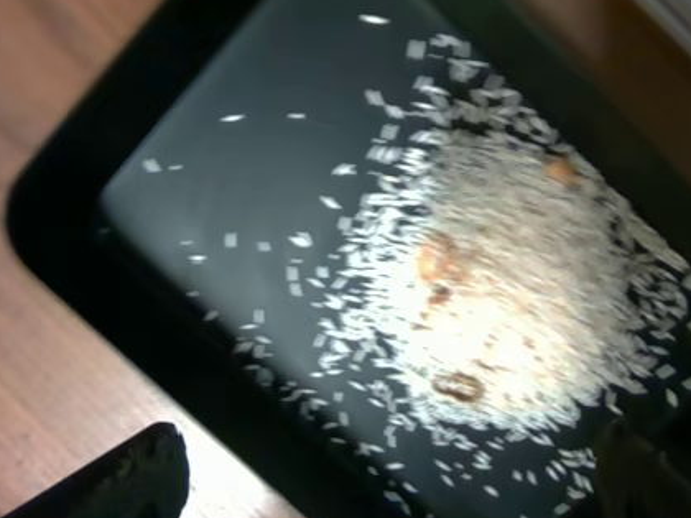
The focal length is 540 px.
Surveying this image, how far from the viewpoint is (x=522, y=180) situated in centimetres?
21.6

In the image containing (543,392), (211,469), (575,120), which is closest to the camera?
(575,120)

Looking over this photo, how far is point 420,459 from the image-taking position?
0.238 metres

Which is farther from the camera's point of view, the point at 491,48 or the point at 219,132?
the point at 219,132

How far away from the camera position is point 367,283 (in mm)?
229

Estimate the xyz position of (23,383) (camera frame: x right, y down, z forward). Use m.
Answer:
(-0.148, 0.058, 0.257)

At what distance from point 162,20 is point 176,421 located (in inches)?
6.67

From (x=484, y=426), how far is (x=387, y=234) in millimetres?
96

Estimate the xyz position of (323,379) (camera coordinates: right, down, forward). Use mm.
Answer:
(-9, 53, 238)

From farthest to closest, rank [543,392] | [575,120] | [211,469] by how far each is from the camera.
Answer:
1. [211,469]
2. [543,392]
3. [575,120]

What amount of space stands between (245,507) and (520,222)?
181 mm

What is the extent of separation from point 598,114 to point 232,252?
0.155 metres

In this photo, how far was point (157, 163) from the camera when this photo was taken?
0.233 meters

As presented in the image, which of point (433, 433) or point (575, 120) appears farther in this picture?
point (433, 433)

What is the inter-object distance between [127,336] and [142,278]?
3.6 cm

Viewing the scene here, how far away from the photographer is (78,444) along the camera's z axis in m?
0.259

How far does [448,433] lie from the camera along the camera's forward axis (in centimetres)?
23.5

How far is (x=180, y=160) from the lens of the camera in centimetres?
23.2

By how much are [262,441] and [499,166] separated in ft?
0.489

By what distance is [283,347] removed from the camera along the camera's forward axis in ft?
0.781

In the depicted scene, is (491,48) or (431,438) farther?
(431,438)

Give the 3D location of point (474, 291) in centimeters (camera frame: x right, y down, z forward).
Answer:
(5.5, 1.4, 22.2)

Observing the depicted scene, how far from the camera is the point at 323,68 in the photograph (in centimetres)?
21.9
